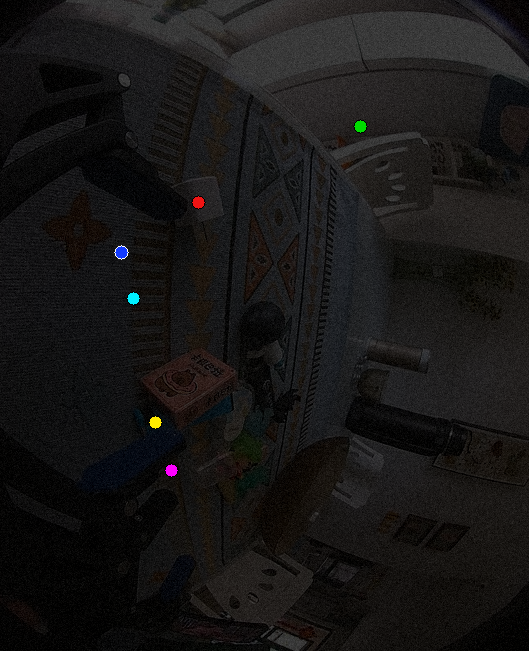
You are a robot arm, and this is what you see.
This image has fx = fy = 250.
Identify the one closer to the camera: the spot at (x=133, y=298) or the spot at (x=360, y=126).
spot at (x=133, y=298)
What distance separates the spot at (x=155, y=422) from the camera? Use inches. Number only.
6.2
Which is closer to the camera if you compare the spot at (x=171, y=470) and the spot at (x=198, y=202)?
spot at (x=198, y=202)
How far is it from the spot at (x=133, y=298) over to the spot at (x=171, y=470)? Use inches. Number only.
6.1
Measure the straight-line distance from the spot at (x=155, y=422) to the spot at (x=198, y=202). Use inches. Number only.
5.9
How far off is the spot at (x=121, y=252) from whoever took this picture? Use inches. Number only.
5.2
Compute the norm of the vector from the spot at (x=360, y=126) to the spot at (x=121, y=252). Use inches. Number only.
47.2
